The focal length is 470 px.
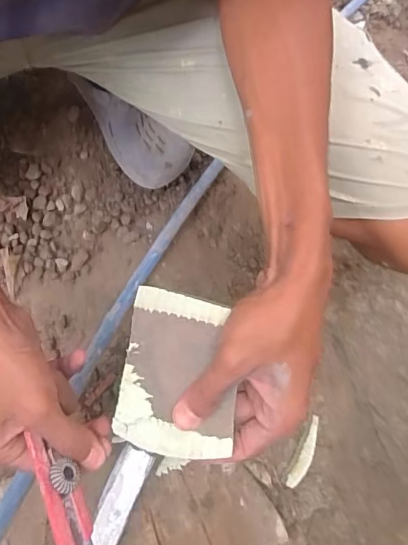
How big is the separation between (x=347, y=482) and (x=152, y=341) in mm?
387

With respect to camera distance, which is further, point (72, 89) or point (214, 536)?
point (72, 89)

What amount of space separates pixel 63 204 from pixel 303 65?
0.41 m

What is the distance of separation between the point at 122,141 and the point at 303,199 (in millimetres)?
358

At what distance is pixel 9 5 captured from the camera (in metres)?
0.28

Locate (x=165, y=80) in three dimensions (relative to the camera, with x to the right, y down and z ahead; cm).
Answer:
(-3.7, -17.9, 41.9)

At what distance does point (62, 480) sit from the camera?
1.076 feet

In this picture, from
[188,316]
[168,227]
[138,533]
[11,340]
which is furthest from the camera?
[168,227]

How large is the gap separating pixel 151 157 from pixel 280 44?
32.0cm

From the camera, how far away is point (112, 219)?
2.106 ft

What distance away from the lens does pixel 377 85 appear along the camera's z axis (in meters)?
0.38

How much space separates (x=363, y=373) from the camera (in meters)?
0.66

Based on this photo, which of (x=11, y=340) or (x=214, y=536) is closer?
(x=11, y=340)

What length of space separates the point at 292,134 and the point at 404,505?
1.639 ft

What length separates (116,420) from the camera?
34.8cm

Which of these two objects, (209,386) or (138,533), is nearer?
(209,386)

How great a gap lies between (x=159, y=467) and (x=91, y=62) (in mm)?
418

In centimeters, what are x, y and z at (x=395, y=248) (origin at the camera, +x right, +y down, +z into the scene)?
(14.7, -2.3, 40.0)

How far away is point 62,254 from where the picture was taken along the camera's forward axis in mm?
614

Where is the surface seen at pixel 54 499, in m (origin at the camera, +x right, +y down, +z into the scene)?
(-0.102, 0.148, 0.326)

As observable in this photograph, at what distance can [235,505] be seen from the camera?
523 mm

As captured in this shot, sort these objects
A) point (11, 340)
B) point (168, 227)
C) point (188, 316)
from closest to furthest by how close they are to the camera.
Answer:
point (11, 340)
point (188, 316)
point (168, 227)

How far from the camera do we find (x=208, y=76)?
1.323 ft
